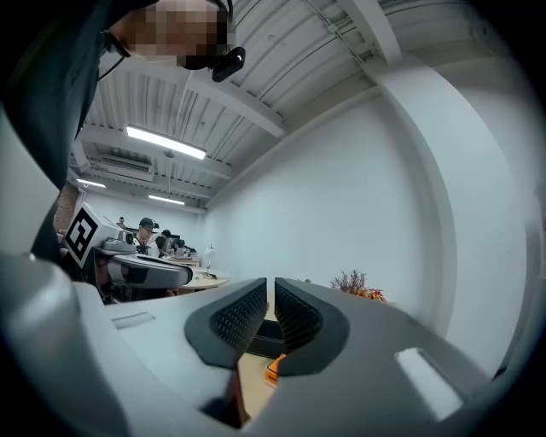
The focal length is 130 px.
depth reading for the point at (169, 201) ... 3.8 metres.
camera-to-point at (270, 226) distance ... 1.8 metres.
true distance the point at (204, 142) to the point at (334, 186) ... 2.5 metres.
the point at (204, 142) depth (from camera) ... 2.2 metres.
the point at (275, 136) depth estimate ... 1.8 metres.
